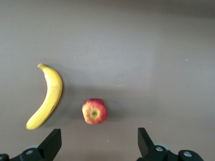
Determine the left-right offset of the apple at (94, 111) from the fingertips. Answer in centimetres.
For the apple at (94, 111): 2.7 cm to the left.
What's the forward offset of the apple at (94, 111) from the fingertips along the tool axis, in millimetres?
The apple at (94, 111) is 180 mm ahead.
